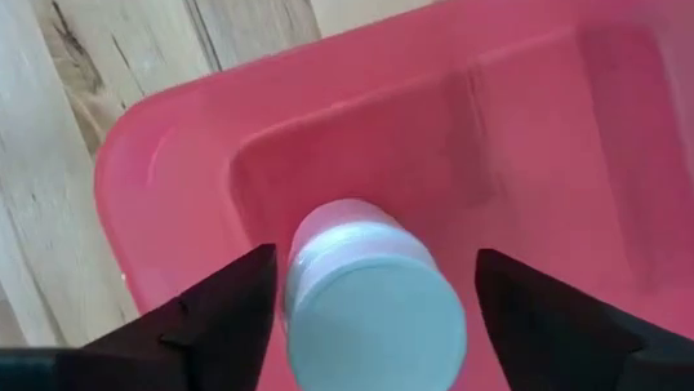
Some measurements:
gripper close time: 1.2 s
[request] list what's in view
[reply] red bin, pale lidded container, black gripper fingers, wood-look surface
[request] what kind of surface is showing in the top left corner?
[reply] It's a light wood-look surface with visible grain and plank lines.
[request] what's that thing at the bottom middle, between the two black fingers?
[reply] It's a small whitish bottle or container with a round, pale lid.
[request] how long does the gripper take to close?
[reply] 1.2 s
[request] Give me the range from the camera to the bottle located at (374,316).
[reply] ~79 mm.
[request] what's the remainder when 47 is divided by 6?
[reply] The remainder is 5, since 6 times 7 is 42.
